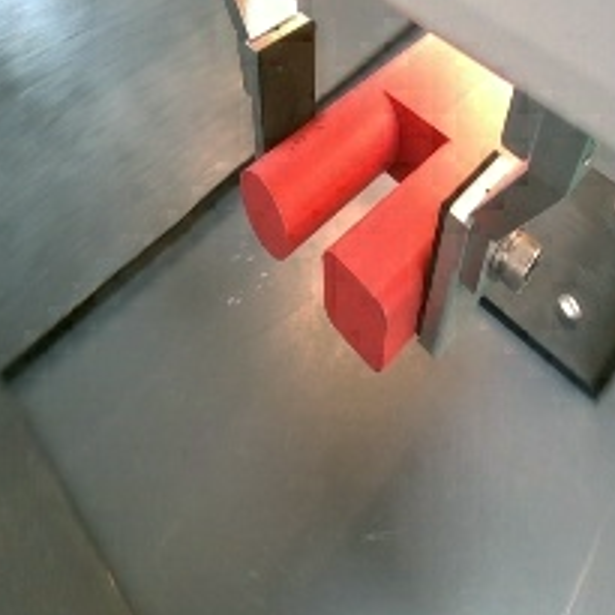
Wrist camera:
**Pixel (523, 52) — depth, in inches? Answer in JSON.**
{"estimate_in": 2.5}

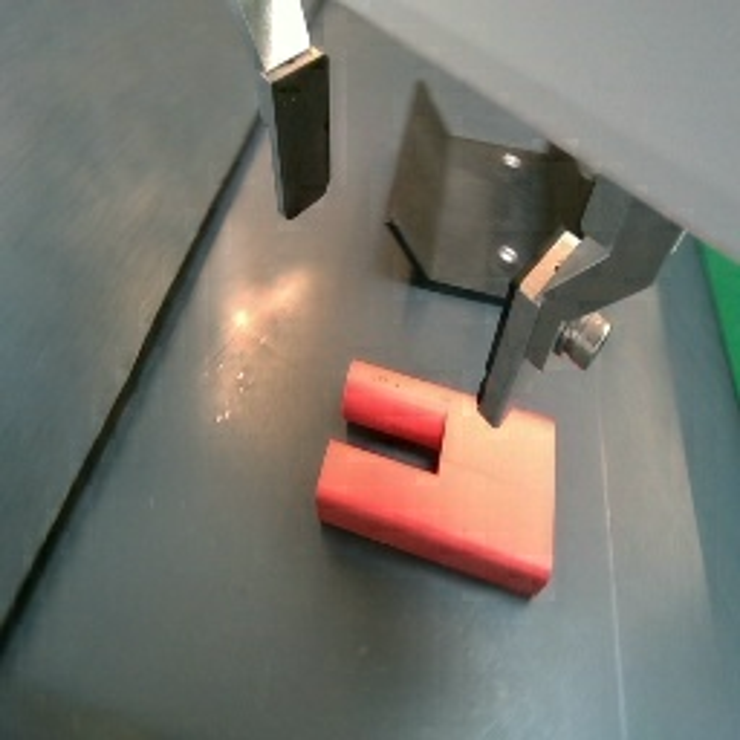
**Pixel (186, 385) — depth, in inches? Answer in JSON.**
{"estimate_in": 9.7}

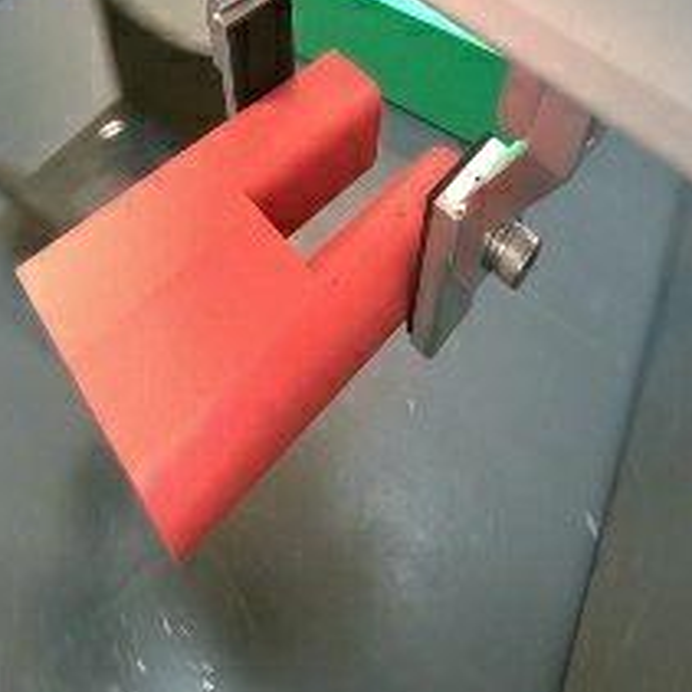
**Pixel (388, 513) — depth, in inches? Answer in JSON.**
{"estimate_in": 8.7}

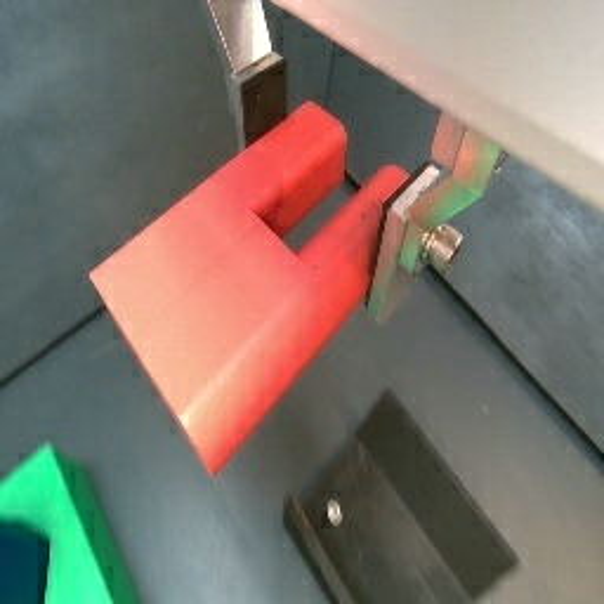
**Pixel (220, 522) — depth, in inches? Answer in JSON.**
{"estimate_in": 10.9}

